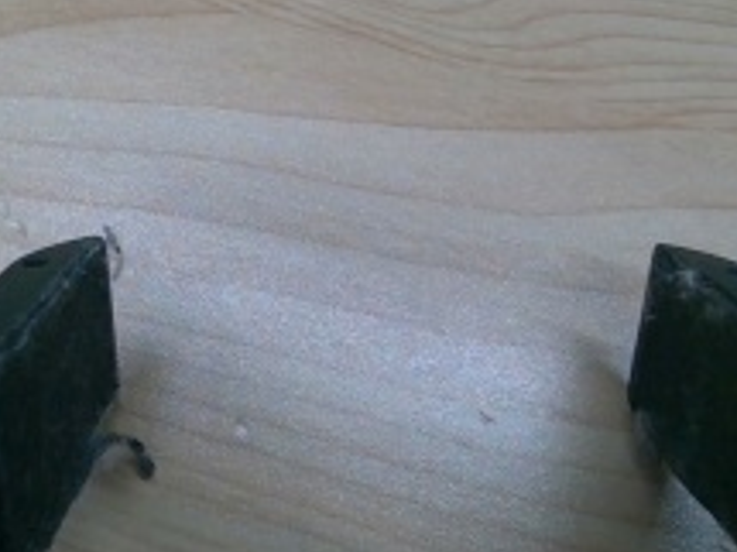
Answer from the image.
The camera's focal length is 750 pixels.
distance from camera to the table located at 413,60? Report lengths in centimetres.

Approximately 13.2cm.

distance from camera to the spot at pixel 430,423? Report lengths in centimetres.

Approximately 10.2cm.

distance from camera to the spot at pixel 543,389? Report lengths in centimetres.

Approximately 10.6cm.

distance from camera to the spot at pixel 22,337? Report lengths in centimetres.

Approximately 6.6cm.

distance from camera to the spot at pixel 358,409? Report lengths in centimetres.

Approximately 10.2cm.

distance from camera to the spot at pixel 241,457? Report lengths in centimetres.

Approximately 9.8cm.

